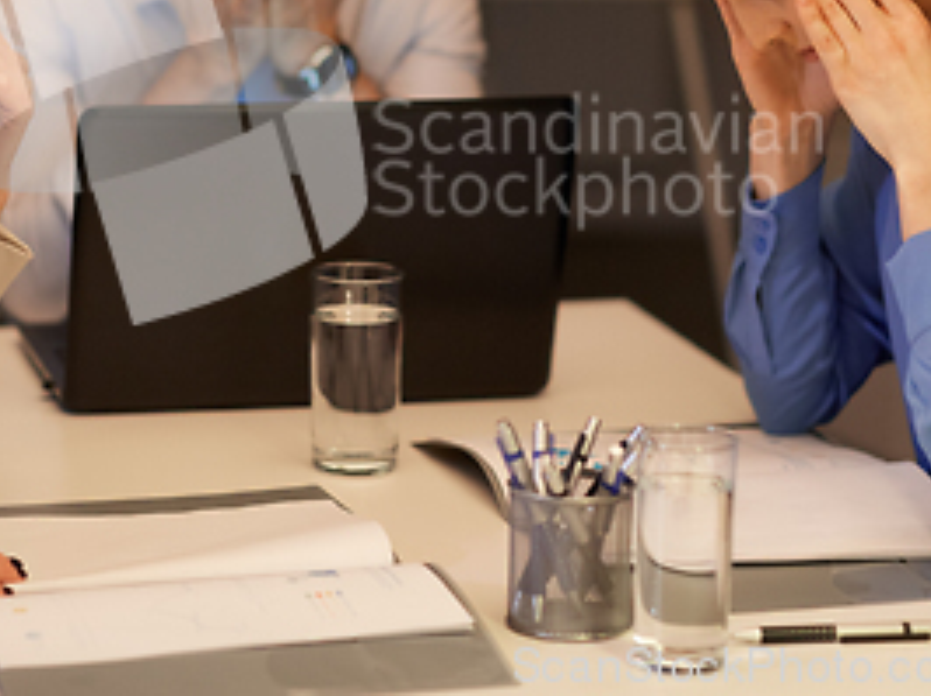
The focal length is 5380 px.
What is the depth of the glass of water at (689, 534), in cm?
345.4
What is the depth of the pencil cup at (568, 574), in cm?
348.9
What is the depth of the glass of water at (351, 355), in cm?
383.5
